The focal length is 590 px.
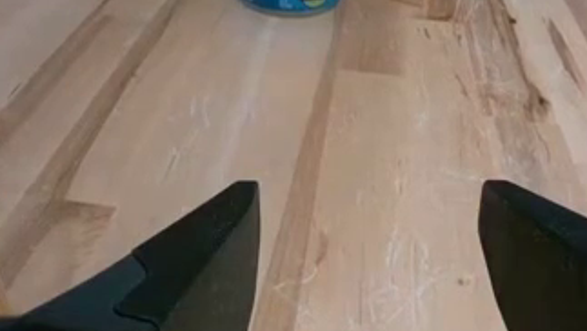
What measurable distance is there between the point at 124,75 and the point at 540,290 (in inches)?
12.23

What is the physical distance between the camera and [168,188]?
0.286 m

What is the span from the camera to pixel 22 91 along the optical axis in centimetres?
33.5

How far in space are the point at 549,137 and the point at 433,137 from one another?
0.067 meters

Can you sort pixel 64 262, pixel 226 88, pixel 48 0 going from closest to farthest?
1. pixel 64 262
2. pixel 226 88
3. pixel 48 0

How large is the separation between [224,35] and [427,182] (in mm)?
178

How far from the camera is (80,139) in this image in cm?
30.8

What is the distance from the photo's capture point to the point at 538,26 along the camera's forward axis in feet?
1.399

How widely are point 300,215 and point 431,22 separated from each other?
0.705 feet

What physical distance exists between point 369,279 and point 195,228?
17.8 cm

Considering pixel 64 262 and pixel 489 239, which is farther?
pixel 64 262

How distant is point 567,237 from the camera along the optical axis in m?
0.080

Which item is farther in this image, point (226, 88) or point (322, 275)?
point (226, 88)

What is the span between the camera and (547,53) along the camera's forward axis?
397 mm

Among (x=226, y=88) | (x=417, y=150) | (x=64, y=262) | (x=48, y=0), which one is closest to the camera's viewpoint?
(x=64, y=262)

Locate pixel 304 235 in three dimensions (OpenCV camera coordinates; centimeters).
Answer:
(0.5, 3.1, 26.8)

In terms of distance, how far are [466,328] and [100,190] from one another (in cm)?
17.4

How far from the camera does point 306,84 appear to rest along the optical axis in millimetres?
355

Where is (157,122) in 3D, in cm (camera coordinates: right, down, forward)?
(-7.4, -2.4, 32.2)

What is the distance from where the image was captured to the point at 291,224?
0.272m

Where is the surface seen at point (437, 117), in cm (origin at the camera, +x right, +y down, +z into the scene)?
(8.3, -2.8, 33.6)

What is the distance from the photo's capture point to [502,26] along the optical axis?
0.421m

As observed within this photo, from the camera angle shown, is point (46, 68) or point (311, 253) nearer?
point (311, 253)
